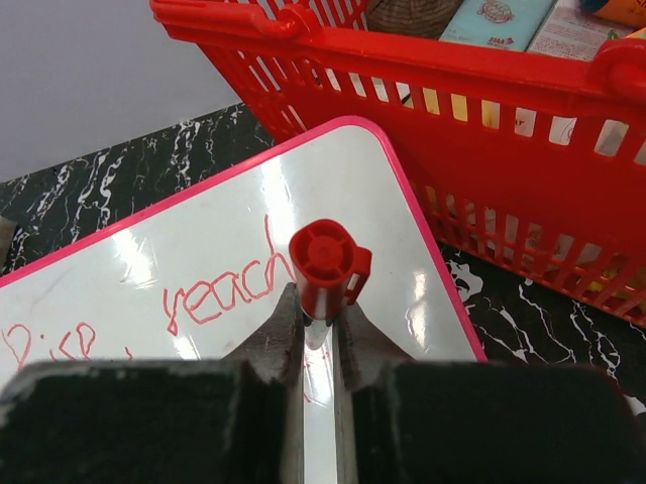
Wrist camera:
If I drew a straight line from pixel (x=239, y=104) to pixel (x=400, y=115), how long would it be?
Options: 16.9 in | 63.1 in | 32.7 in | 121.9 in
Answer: 16.9 in
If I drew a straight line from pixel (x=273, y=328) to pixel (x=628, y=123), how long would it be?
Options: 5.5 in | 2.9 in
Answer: 5.5 in
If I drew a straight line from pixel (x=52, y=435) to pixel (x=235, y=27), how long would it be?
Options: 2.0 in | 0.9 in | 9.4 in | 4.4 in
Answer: 9.4 in
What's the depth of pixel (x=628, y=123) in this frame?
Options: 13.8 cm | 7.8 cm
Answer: 13.8 cm
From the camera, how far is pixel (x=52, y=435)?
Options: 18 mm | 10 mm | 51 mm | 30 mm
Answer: 30 mm
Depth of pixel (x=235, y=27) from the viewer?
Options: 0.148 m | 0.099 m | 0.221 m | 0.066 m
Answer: 0.221 m
